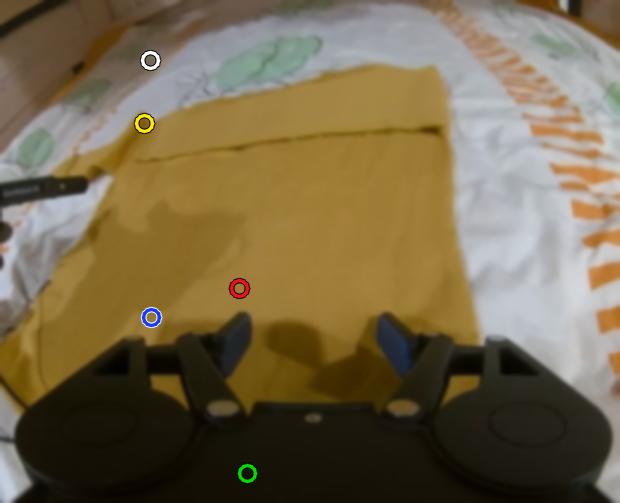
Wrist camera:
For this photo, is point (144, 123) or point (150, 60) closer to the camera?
point (144, 123)
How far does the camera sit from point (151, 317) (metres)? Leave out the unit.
0.198
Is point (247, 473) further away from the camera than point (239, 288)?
no
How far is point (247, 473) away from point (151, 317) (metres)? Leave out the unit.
0.190
